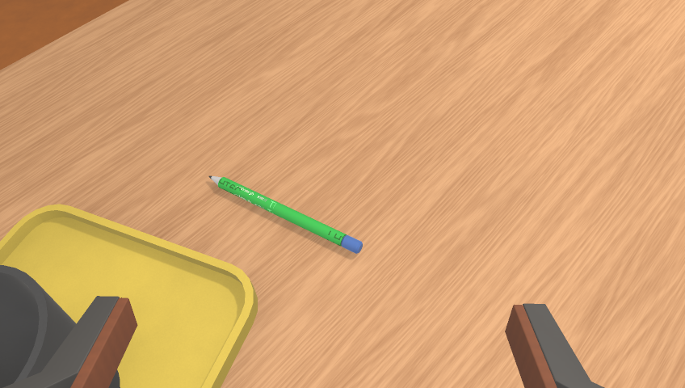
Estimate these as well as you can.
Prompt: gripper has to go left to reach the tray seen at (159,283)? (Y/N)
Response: Y

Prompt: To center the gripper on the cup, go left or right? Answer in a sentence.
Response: Pretty sure it's left.

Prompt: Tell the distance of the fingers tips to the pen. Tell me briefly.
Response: 17.3 cm in a straight line.

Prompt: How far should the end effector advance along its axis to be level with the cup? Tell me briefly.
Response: Approx. 6.7 cm.

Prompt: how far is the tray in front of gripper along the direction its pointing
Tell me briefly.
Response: Something like 11.6 cm.

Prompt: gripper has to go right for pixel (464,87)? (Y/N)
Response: Y

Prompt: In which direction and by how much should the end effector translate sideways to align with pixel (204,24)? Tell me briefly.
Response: 11.8 cm left to line up with pixel (204,24).

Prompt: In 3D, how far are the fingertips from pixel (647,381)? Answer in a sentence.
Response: I'd put it at 19.6 cm.

